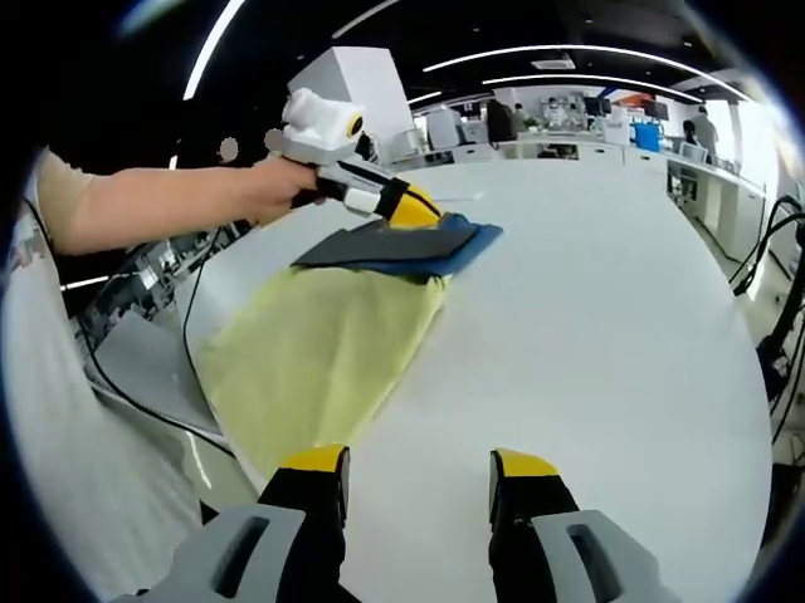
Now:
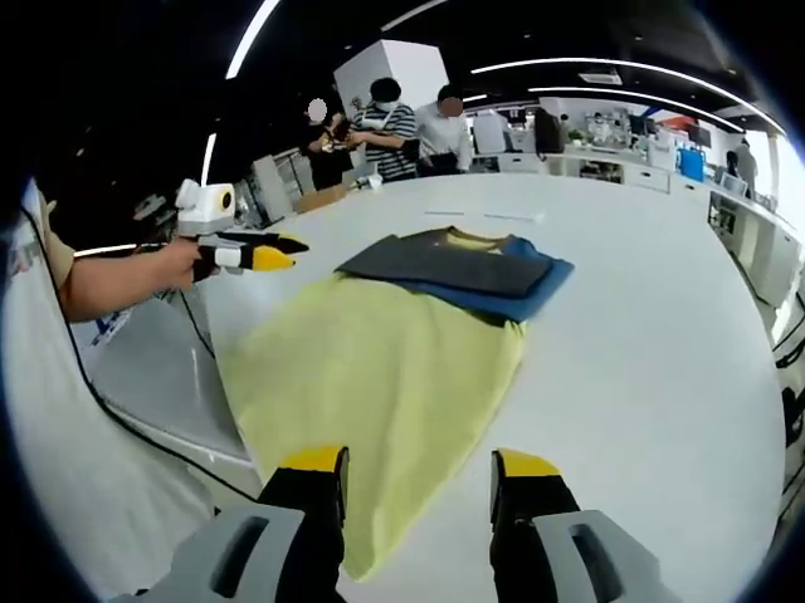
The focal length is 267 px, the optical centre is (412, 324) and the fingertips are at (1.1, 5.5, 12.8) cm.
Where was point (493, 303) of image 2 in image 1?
[421, 266]
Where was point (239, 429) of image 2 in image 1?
[213, 410]
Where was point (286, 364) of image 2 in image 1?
[250, 350]
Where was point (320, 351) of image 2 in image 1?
[276, 331]
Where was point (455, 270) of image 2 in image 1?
[392, 247]
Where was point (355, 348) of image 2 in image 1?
[305, 323]
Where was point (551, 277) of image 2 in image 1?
[477, 239]
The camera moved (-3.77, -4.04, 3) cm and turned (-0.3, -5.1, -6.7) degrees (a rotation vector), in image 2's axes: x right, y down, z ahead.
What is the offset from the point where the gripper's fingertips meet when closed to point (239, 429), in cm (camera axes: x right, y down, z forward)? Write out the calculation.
Same point in image 1: (213, 410)
Lens distortion: too large to triangulate
Depth: about 20.6 cm
Right of the camera: about -16.8 cm
Down from the camera: about 10.2 cm
From the fingertips = (right, down, depth) - fingertips = (-16.8, 10.2, 20.6) - (1.1, 5.5, 12.8) = (-17.9, 4.7, 7.8) cm
Between the fingers? no
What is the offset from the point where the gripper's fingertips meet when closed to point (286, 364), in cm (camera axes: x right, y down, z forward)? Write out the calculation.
Same point in image 1: (250, 350)
Lens distortion: too large to triangulate
Depth: about 27.1 cm
Right of the camera: about -14.0 cm
Down from the camera: about 4.5 cm
From the fingertips = (right, down, depth) - fingertips = (-14.0, 4.5, 27.1) - (1.1, 5.5, 12.8) = (-15.1, -1.0, 14.3) cm
Between the fingers? no
